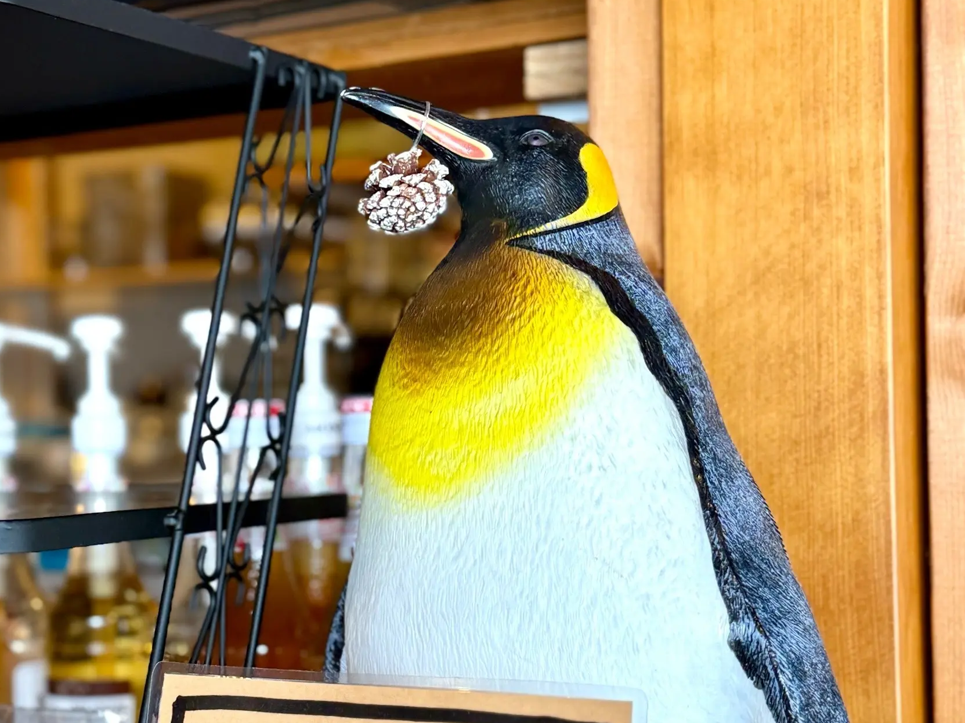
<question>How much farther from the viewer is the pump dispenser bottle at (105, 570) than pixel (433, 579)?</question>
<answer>53.9 cm</answer>
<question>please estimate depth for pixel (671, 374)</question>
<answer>111.9 cm</answer>
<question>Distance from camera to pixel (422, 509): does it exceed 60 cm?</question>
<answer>yep</answer>
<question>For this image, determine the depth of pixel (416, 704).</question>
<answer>106.0 cm</answer>
